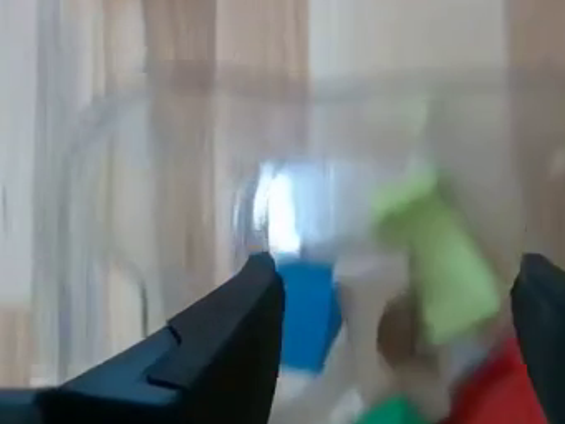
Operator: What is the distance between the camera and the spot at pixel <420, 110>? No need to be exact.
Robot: 0.23 meters
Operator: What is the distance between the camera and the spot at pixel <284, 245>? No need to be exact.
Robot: 0.24 meters
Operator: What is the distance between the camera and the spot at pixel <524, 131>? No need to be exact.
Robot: 0.22 meters
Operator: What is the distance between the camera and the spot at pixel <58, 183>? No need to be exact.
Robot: 0.26 meters
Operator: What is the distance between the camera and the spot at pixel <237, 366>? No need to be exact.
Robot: 0.08 meters
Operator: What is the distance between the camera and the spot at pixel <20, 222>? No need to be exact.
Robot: 0.27 meters
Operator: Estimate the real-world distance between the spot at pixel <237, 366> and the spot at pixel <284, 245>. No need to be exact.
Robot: 0.16 meters
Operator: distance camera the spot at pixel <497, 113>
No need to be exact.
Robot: 0.22 meters
